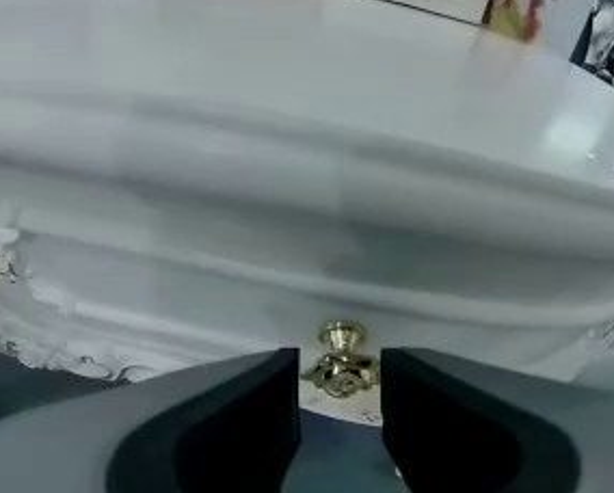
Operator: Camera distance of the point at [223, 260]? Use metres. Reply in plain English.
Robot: Close to 0.103 meters.
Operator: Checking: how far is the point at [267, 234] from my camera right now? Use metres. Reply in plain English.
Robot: The point at [267, 234] sits about 0.095 meters away.
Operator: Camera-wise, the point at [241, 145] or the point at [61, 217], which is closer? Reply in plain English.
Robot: The point at [241, 145] is the nearer one.
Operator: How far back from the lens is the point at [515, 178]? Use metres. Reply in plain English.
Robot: 0.073 meters or so.
